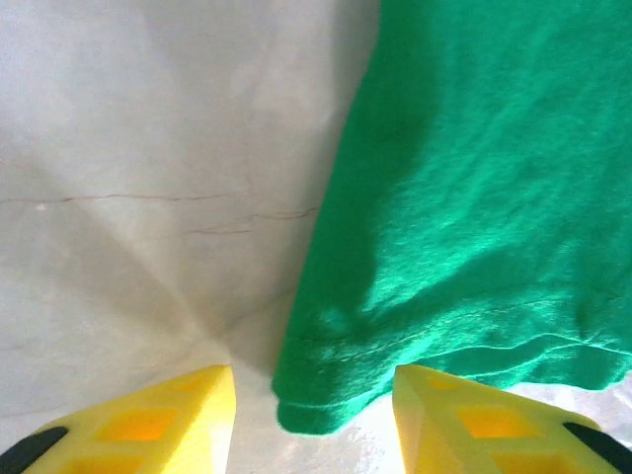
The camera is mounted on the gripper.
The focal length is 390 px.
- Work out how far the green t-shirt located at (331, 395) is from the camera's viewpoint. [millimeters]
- Looks like 101 millimeters.
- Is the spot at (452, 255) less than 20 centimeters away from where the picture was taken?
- yep
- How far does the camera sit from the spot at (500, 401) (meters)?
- It's 0.070 meters away.
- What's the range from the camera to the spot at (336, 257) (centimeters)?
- 8.9 centimeters.
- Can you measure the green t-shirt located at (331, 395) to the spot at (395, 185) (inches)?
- It's about 2.2 inches.
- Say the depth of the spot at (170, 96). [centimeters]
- It's roughly 6.1 centimeters from the lens.
